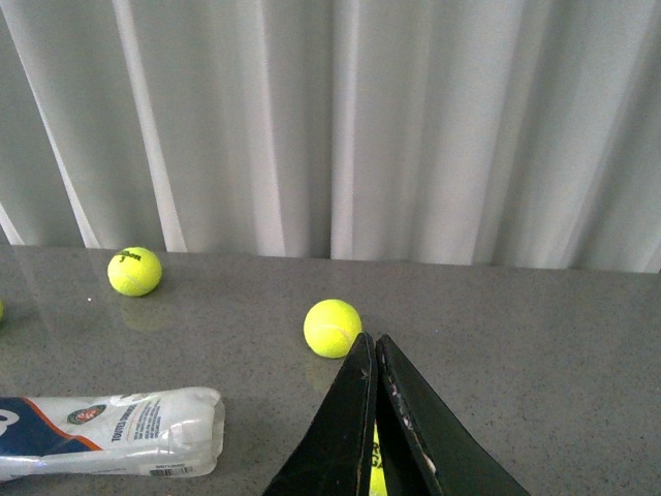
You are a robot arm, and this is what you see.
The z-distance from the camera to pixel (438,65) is 53.4 cm.
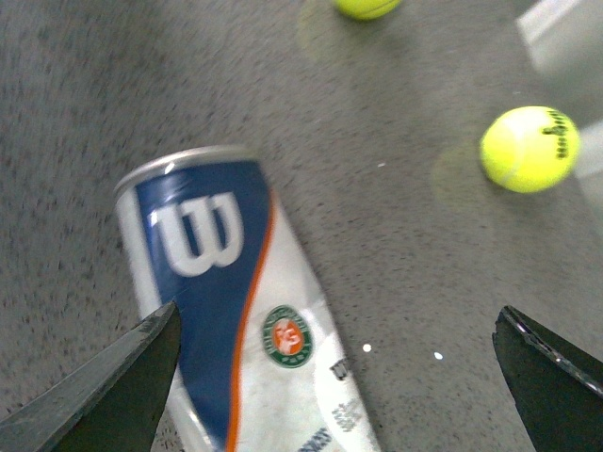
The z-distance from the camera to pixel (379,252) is 27.2 cm.
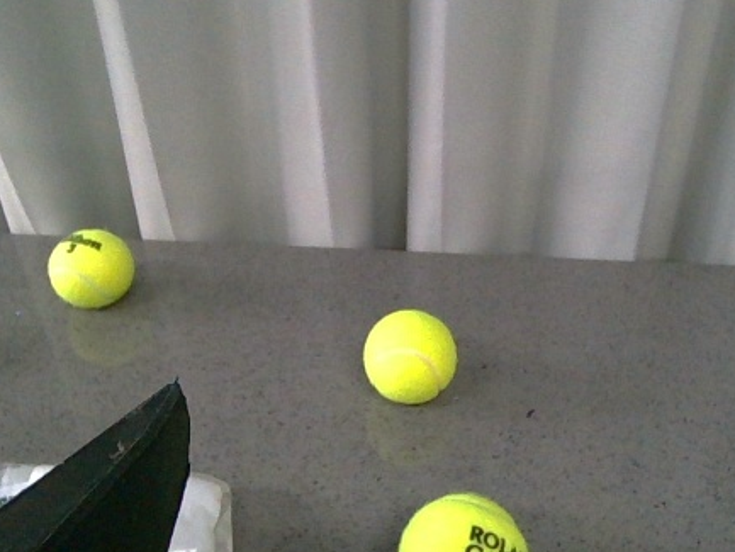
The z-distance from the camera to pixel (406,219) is 71.2 cm.
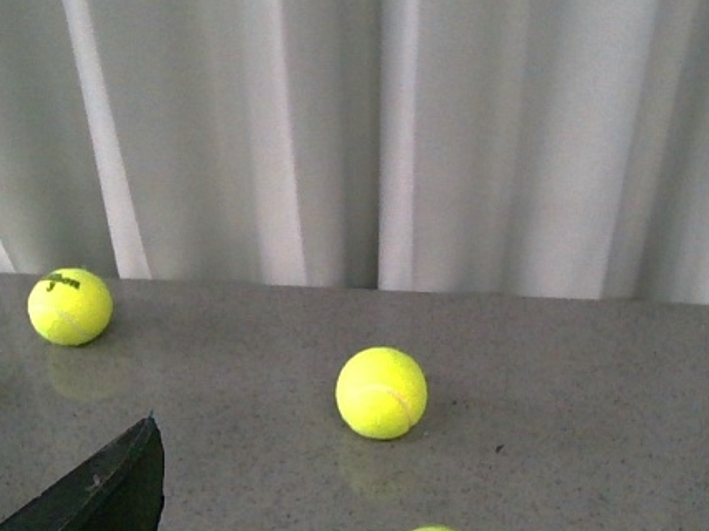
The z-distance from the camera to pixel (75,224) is 73.9 cm.
